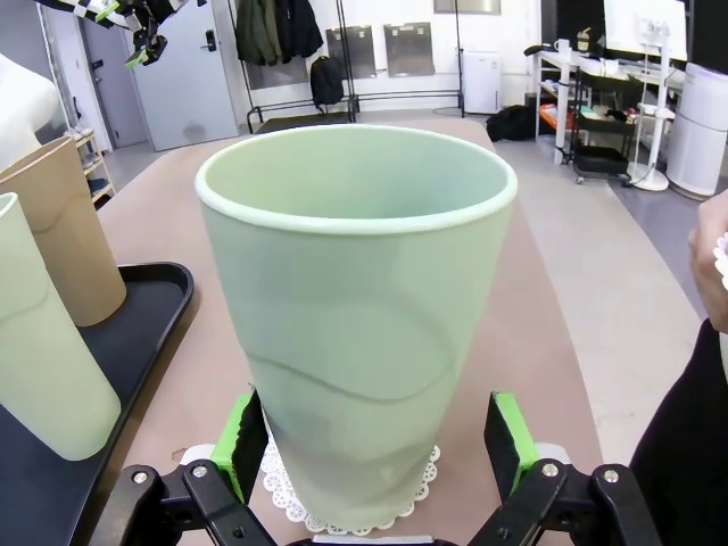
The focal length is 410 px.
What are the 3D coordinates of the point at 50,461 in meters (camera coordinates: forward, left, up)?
(0.204, 0.217, -0.119)

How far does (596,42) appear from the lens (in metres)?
2.535

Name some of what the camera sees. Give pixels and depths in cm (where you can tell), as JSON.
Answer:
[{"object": "pale mint cup", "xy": [358, 307], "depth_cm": 7.6}, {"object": "lacy white coaster", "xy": [294, 502]}]

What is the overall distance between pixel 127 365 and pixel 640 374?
1450 mm

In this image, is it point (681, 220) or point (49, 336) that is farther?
point (681, 220)

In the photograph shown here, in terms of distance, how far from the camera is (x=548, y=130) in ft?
9.064

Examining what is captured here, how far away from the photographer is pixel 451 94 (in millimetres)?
3538

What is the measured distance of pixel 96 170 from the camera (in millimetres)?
2859

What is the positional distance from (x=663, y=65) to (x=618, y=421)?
2068mm

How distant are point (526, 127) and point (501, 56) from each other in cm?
98.6

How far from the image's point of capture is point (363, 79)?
3523mm

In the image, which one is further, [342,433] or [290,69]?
[290,69]

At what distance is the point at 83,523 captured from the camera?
169 mm

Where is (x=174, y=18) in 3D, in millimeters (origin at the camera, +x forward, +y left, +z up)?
(2908, 1761, 2467)

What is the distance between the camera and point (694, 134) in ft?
5.902

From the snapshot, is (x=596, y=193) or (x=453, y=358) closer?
(x=453, y=358)

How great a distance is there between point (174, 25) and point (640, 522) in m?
4.213

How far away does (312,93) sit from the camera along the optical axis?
3457 mm
